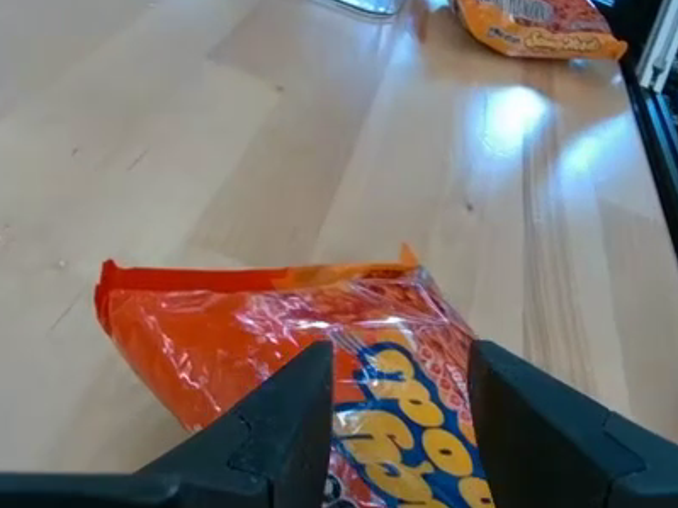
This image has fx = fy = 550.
Is the pale wooden bench at pixel <514, 116> farther from the camera than pixel <508, 389>? Return a boolean.
True
How long would a straight line from pixel <250, 417> to the pale wooden bench at pixel <514, 116> be?
Approx. 13.4 inches.
Can you tell how far pixel <218, 395> is from the camera?
Approx. 5.4 inches.
Which is nearer to us in this shot, pixel <301, 45> or pixel <308, 447>?
Pixel <308, 447>.
Which sits in front relative to the camera, pixel <464, 24> or pixel <323, 260>?
Pixel <323, 260>.
